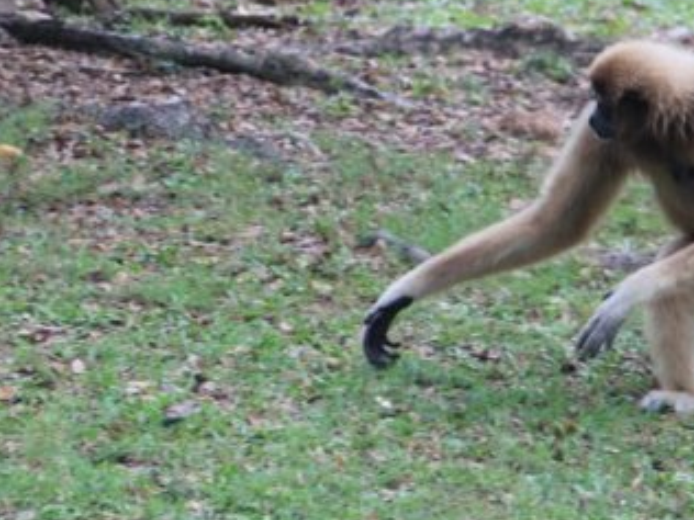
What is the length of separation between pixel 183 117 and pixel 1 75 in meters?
1.35

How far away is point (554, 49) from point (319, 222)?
4.17 metres

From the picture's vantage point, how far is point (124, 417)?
24.7 feet

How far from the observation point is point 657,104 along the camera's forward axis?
26.0 ft

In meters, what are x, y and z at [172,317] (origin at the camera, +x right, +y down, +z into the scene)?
(-0.81, 0.26, 8.75)

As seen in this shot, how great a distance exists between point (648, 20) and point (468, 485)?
28.2 feet

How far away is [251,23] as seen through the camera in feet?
44.8

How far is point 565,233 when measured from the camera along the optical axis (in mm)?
8392

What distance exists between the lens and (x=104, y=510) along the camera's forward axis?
6.74 metres

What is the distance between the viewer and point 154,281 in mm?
9136

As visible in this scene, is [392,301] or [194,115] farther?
[194,115]

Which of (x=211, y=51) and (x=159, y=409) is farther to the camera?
(x=211, y=51)

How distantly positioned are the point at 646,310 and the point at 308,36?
241 inches

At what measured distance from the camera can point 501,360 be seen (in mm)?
8644

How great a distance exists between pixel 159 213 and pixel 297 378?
2.27m

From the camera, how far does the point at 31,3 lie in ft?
45.6

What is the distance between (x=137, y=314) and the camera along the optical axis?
345 inches

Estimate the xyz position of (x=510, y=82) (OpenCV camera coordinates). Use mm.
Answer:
(1145, -1244, 13072)

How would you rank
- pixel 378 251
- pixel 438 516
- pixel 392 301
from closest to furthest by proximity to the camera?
pixel 438 516, pixel 392 301, pixel 378 251

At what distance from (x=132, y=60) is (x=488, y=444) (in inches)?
218

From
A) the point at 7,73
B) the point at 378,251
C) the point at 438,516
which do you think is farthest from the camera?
the point at 7,73

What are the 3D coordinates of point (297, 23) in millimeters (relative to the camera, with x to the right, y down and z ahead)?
(-365, -1752, 13813)

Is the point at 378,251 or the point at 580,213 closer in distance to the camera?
the point at 580,213
